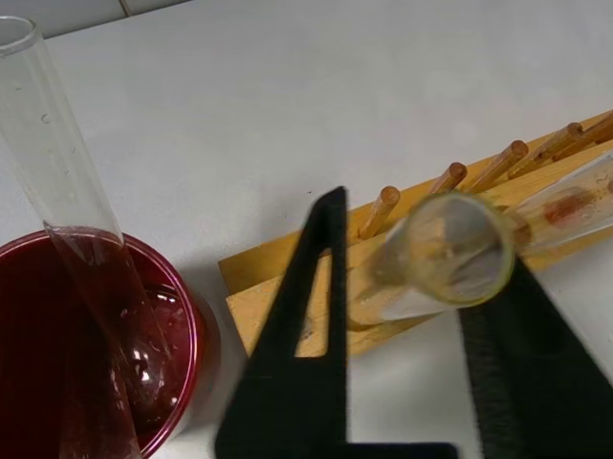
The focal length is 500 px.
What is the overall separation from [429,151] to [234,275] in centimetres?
12.7

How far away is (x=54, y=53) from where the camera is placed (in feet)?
0.94

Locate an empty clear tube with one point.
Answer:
(32,124)

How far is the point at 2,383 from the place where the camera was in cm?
18.4

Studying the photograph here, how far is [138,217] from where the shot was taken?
26.4 centimetres

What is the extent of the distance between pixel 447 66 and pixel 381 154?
0.235ft

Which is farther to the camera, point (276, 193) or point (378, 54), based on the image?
point (378, 54)

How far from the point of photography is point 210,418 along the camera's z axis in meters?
0.24

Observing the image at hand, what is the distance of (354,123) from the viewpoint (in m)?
0.28

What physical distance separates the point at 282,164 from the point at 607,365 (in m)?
0.20

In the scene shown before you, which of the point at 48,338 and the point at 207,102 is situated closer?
the point at 48,338

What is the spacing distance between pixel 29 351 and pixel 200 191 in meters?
0.11

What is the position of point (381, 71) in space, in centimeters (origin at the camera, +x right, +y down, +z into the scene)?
(4.5, -9.3, 28.8)

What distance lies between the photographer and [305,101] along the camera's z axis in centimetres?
28.2

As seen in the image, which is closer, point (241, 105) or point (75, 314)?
point (75, 314)

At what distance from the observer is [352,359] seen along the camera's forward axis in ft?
0.81

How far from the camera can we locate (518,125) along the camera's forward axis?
28.1 cm

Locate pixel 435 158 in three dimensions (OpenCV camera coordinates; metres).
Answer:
(0.073, -0.040, 0.275)
